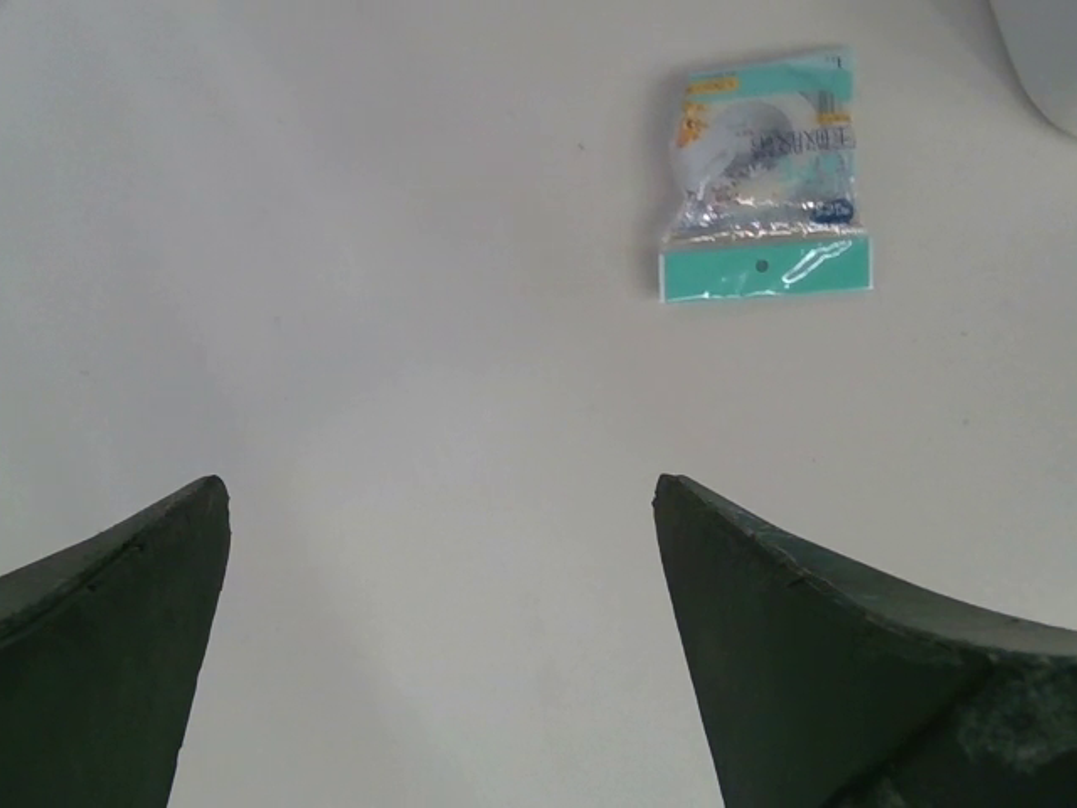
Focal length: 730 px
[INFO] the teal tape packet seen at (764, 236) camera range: 10.9 inches
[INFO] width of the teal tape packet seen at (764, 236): 2.5 inches
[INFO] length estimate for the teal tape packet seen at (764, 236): 3.5 inches
